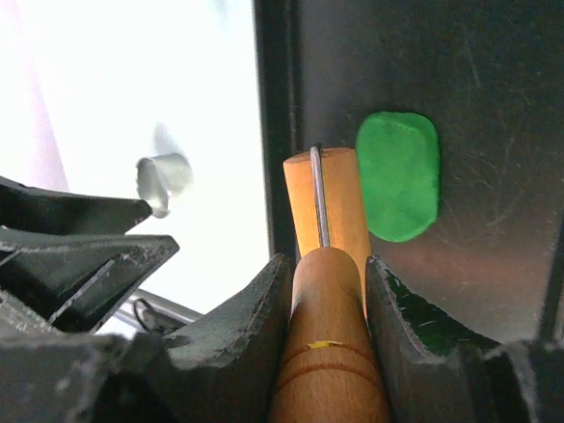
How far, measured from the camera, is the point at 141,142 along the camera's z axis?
1.742ft

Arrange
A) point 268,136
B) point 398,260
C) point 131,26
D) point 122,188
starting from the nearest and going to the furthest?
point 398,260, point 268,136, point 131,26, point 122,188

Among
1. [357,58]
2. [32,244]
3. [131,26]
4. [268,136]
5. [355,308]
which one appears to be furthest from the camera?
[131,26]

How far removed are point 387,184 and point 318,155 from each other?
0.369 ft

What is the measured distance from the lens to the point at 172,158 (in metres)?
0.474

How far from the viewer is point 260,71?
0.339 metres

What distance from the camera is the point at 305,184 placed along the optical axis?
21.2 centimetres

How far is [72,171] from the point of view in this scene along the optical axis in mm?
695

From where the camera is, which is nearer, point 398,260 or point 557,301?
point 557,301

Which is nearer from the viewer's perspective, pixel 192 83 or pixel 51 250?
pixel 51 250

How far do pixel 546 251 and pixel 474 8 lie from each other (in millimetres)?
155

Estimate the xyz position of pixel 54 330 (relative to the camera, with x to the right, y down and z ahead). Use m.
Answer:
(-0.123, 0.065, 0.240)

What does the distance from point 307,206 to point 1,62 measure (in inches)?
25.62

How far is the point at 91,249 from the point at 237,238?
22.1 centimetres

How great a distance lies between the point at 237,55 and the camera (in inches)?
14.82

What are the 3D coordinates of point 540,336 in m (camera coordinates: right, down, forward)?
(0.172, 0.084, 0.257)

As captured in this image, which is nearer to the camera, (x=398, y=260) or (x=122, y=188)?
(x=398, y=260)

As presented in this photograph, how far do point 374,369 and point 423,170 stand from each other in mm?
207

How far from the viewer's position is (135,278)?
260 mm

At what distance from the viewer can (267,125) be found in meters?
0.353

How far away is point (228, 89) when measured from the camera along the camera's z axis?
398mm

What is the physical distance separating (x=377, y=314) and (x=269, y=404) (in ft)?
0.113

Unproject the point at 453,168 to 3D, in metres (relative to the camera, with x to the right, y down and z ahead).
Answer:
(0.116, -0.029, 0.269)
